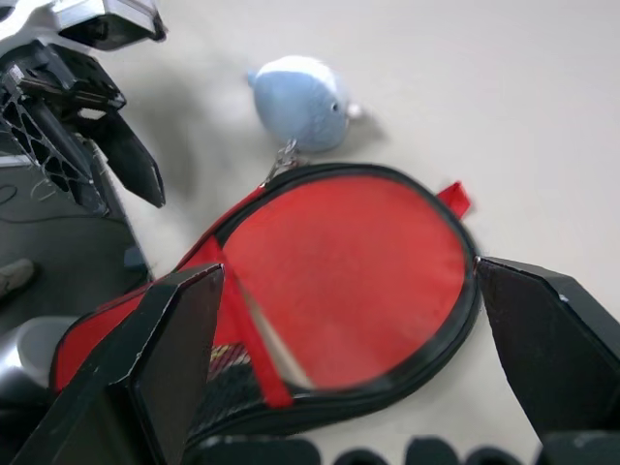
Q: the spot at 394,414 further than 500 millimeters from cam
A: no
Q: Straight-line distance, the spot at 304,200 to the spot at 394,414? A rough figure will do.
A: approx. 147 millimeters
Q: What is the distance between the camera and the spot at 126,127? A rough figure will do.
A: approx. 252 millimeters
Q: Give the 3D distance separating the spot at 126,127 and the spot at 178,191. A rough figure will do.
A: approx. 65 millimeters
Q: What's nearer the camera in this picture, the spot at 135,414 or the spot at 253,139?
A: the spot at 135,414
Q: Camera distance of the spot at 538,271? A rough figure will do.
A: approx. 82 millimeters
